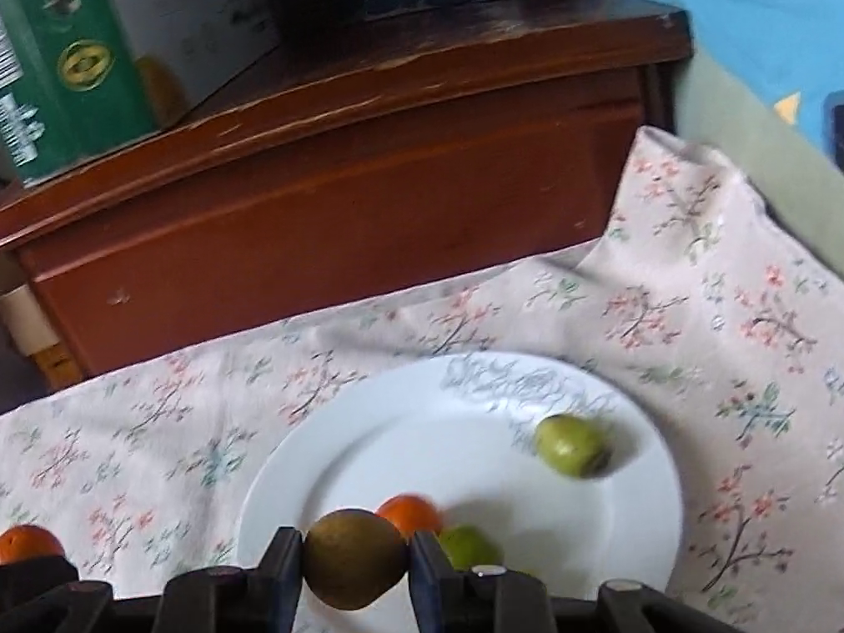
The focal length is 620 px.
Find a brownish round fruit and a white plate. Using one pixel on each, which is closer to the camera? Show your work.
Brownish round fruit: at (353, 560), depth ≈ 13.5 cm
White plate: at (441, 429), depth ≈ 32.2 cm
Comparison: 13.5 < 32.2
Closer: brownish round fruit
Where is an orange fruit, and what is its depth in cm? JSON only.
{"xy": [24, 542], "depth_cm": 18.8}
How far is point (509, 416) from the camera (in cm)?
31.2
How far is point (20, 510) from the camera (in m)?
0.39
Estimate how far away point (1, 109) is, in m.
0.32
